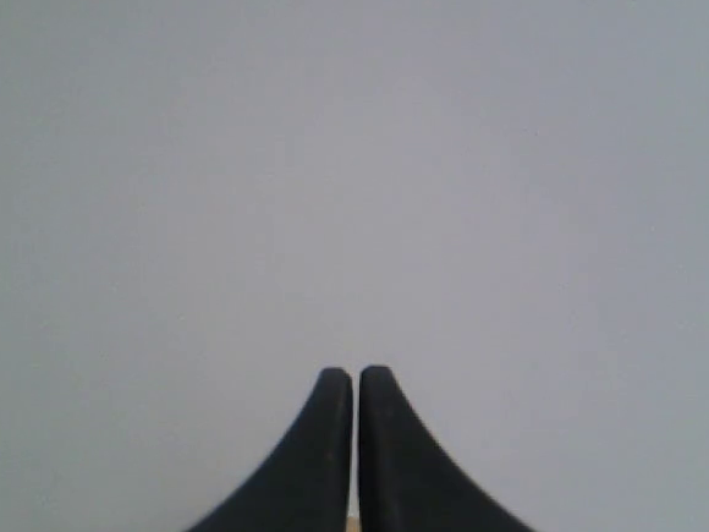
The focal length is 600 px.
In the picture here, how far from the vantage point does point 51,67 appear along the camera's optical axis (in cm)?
55.0

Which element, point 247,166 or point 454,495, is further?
point 247,166

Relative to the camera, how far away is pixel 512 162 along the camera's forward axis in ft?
1.849

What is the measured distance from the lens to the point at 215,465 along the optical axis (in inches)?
23.34

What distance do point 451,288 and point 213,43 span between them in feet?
1.038

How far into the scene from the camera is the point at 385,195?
0.565 meters

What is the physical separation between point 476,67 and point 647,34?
0.527 feet

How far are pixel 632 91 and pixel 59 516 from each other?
26.81 inches

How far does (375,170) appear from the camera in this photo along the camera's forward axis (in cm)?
56.3

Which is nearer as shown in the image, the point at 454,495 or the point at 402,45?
the point at 454,495

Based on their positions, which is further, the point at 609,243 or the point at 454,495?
the point at 609,243

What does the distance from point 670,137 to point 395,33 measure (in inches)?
10.82

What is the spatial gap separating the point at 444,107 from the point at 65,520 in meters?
0.539

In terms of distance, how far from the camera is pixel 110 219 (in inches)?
22.21

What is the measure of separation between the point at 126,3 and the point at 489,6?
331mm

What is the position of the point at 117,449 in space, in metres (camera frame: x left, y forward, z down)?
(0.227, 0.591, 0.176)

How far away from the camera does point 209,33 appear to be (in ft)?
1.802

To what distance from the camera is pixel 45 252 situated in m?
0.567

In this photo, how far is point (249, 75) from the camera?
0.553 meters

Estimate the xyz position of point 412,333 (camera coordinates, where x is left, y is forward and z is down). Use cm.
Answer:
(-5.6, 57.7, 6.4)

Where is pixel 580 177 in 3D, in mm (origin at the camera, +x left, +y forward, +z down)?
(-212, 565, -83)
